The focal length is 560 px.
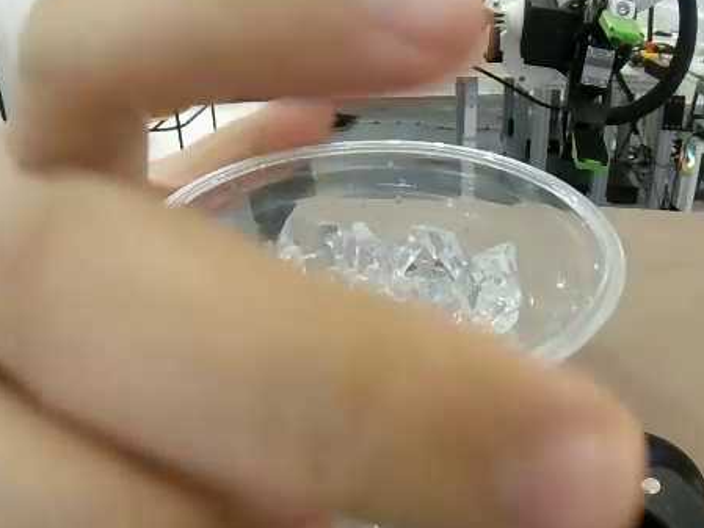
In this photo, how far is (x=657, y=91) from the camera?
1.548 ft

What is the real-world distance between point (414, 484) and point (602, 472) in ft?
0.071

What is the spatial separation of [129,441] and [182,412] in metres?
0.014

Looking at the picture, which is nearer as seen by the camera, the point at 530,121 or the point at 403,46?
the point at 403,46

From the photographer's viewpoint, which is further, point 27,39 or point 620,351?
point 620,351

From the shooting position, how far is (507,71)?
0.463m

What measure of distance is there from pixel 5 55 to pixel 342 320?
206.96 inches

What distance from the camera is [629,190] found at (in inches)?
92.02

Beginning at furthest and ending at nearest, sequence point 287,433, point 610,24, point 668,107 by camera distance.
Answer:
point 668,107
point 610,24
point 287,433

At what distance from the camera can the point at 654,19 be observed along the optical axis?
7.270ft

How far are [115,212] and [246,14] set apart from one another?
1.07 inches

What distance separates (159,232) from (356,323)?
25mm

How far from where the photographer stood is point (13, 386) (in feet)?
0.207

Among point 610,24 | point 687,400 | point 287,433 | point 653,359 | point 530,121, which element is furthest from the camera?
point 530,121

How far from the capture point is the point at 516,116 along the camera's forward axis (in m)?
2.629

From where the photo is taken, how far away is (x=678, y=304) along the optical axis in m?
0.523

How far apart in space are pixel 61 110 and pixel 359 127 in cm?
368.9

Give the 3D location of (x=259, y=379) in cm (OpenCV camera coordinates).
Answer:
(-1.0, 1.2, 5.7)

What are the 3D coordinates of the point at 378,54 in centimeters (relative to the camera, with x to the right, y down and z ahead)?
(0.3, -2.3, 6.0)

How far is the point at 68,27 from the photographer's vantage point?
6.1 centimetres

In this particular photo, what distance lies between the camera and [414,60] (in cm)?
6.1

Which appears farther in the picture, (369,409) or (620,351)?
(620,351)

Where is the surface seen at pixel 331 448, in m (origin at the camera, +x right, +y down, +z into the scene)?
(-0.002, 0.019, 0.056)
